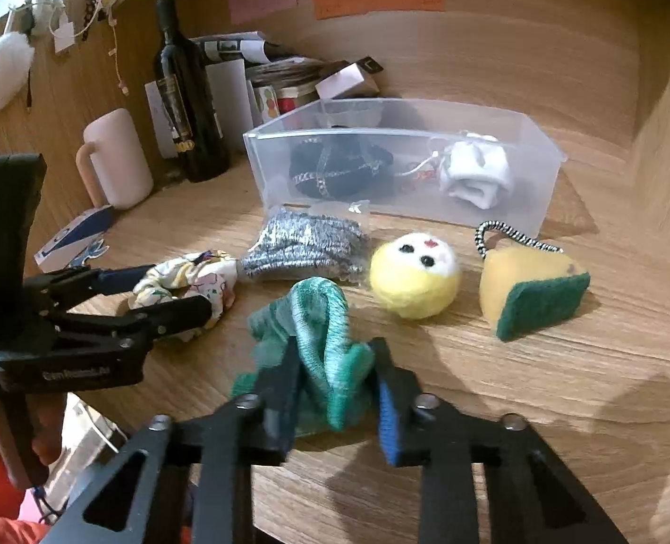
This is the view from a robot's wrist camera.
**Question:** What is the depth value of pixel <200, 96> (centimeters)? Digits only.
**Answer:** 30.3

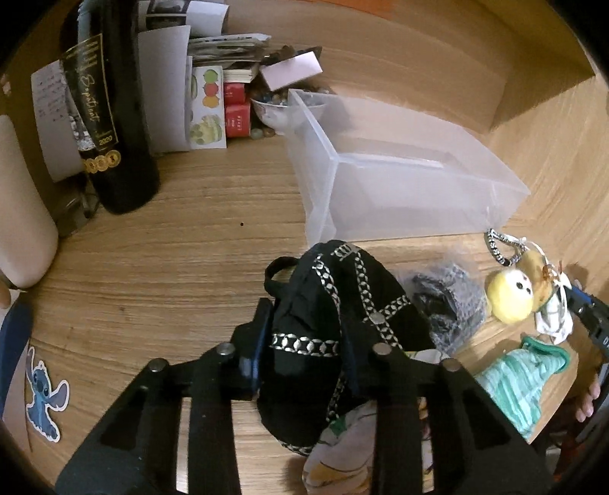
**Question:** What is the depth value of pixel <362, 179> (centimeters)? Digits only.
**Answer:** 12.2

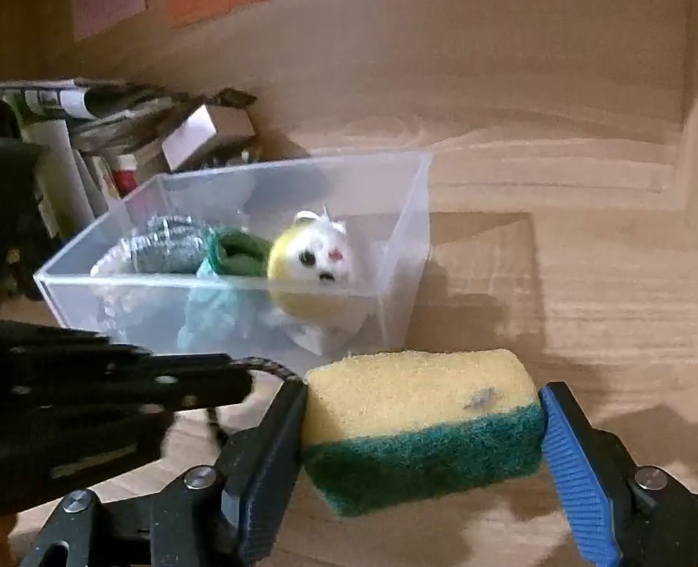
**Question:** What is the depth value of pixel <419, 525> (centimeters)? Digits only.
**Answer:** 16.3

